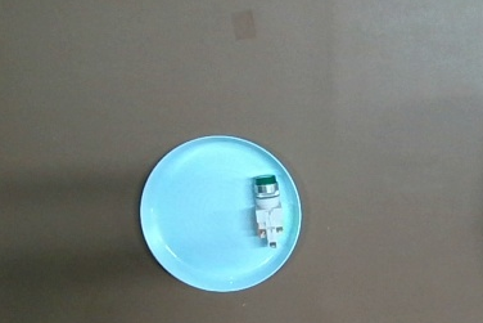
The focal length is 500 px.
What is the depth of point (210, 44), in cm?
55.0
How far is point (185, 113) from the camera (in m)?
0.564
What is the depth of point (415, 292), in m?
0.609
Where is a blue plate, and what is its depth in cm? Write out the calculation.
Position in the image: (197, 198)
Edge pixels: (140, 214), (301, 214)
Span in pixels = 301 − 140 = 161 px
Actual span ≈ 18.5 cm
Depth = focal length × actual span / span in pixels = 500 × 18.5 / 161 = 57.5 cm
